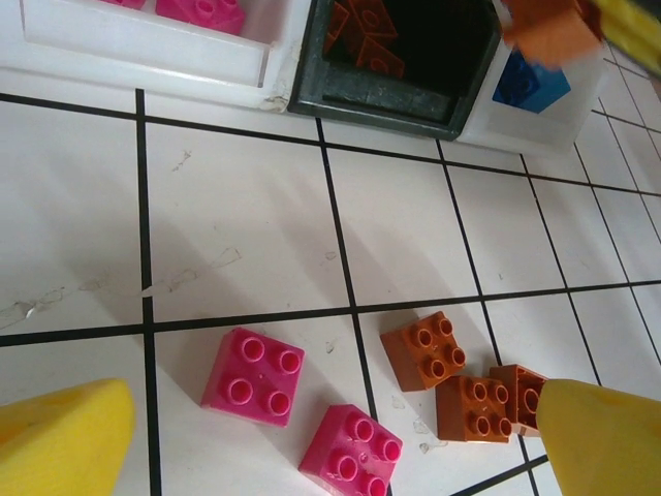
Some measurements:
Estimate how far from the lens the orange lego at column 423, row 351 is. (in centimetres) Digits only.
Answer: 20.3
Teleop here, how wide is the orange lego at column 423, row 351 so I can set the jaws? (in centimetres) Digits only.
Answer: 3.6
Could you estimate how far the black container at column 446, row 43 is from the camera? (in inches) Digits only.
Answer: 10.1
